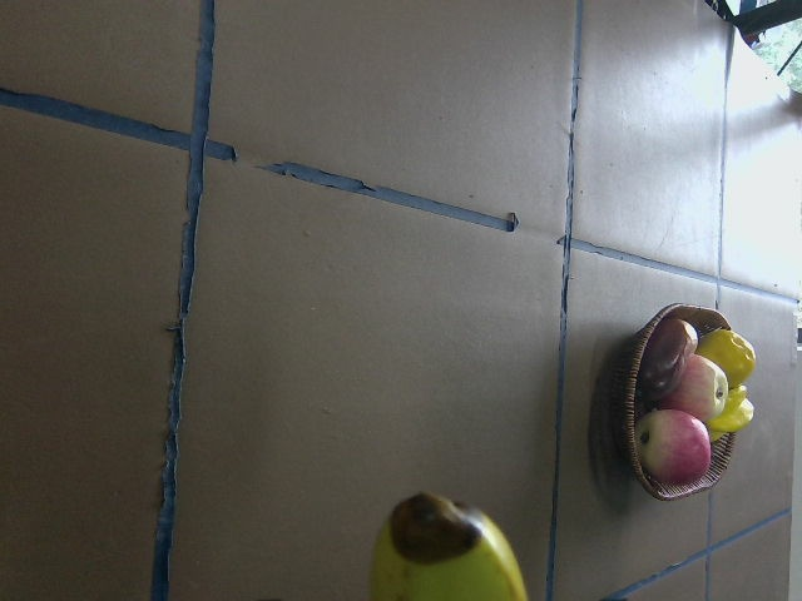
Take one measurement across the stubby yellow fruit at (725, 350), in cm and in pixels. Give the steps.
Real size ~ 7.1 cm
Opposite edges: (708, 333), (749, 374)
Apparent size = sqrt((749 - 708)**2 + (374 - 333)**2) = 58 px
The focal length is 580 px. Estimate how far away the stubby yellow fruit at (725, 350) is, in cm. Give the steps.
Depth = focal length * real size / apparent size = 580 * 7.1 / 58 = 71.0 cm
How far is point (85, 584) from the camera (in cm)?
31.1
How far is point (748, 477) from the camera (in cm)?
95.4
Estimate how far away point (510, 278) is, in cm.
54.6
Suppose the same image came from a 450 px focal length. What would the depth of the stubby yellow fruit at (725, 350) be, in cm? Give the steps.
Depth = focal length * real size / apparent size = 450 * 7.1 / 58 = 55.1 cm
